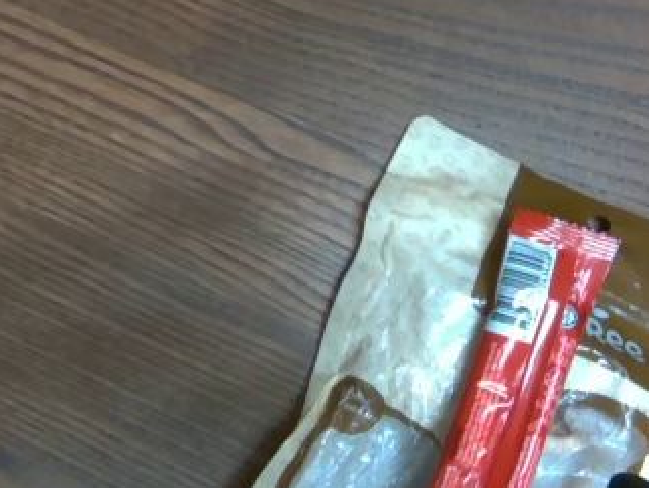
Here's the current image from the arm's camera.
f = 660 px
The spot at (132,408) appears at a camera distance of 245 mm.
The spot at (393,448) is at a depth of 234 mm.
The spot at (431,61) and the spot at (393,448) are 146 mm apart.
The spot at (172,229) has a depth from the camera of 251 mm.
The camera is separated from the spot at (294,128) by 257 mm.
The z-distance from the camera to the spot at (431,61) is 263 mm.
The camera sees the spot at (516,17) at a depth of 266 mm.
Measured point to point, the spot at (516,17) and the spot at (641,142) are 67 mm apart.
